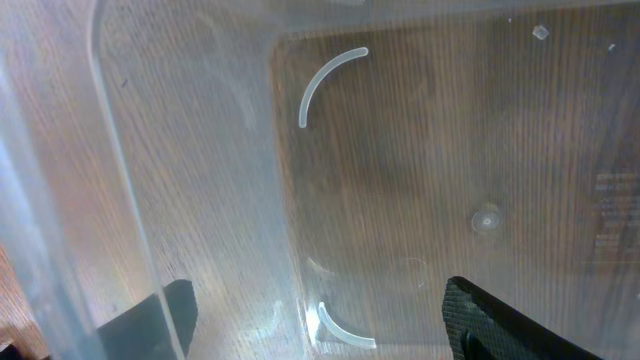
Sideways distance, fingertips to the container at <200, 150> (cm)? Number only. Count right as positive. -5.3
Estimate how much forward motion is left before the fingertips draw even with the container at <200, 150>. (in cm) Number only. 6.3
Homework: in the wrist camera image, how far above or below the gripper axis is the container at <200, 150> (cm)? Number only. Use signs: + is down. -2.1
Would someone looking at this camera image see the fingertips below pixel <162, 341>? no
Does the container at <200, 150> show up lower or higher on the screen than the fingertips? higher
